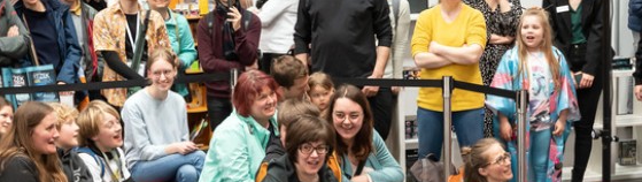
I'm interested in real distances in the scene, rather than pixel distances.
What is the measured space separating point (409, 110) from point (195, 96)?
2082mm

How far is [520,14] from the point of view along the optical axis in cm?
676

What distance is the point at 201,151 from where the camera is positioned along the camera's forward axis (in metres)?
5.90

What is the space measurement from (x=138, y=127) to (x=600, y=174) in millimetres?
3335

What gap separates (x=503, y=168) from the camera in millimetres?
5187

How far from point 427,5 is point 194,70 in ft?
7.61

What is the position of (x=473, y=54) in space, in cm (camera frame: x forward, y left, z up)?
(629, -76, 18)

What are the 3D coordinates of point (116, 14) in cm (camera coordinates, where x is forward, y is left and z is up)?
(654, 105, 39)

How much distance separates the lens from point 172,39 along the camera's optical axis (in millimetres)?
6679

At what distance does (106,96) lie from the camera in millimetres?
6483

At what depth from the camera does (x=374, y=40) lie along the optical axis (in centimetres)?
636

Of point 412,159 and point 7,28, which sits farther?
point 412,159

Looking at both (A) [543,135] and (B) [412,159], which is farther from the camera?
(B) [412,159]

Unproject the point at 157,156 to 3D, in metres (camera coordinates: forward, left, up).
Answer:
(5.77, 0.74, -0.29)

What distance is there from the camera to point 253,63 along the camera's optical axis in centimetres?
678

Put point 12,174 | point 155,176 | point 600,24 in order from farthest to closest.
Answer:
point 600,24 > point 155,176 > point 12,174

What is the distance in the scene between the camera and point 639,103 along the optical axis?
7.98 metres

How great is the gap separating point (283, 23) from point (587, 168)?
90.1 inches

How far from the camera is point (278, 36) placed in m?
6.98

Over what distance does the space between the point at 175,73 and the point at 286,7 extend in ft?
3.89

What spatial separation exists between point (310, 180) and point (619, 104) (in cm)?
386

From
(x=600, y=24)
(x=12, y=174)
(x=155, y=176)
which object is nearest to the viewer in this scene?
(x=12, y=174)

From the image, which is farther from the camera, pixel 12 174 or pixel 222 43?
pixel 222 43
